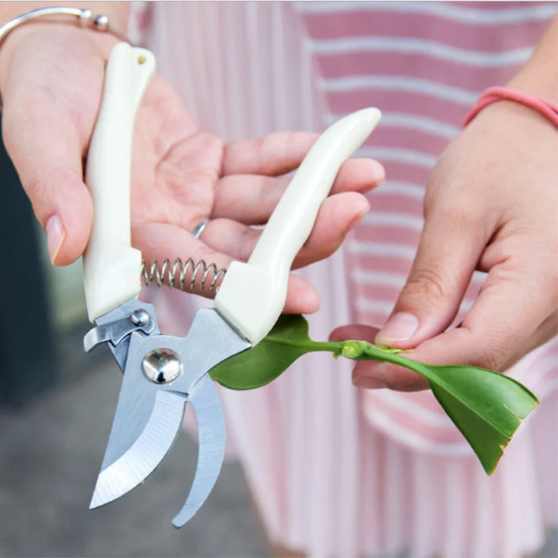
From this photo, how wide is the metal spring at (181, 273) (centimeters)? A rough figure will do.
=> It measures about 1 cm.
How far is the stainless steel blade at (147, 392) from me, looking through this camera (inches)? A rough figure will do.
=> Close to 15 in.
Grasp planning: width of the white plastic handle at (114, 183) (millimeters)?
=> It measures about 18 mm.
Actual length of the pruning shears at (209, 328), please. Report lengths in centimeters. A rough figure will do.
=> It's about 18 cm long.
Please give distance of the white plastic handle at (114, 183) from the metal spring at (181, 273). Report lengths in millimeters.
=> It comes to 48 mm.
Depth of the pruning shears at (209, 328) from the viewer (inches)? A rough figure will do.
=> It's 16 in away.
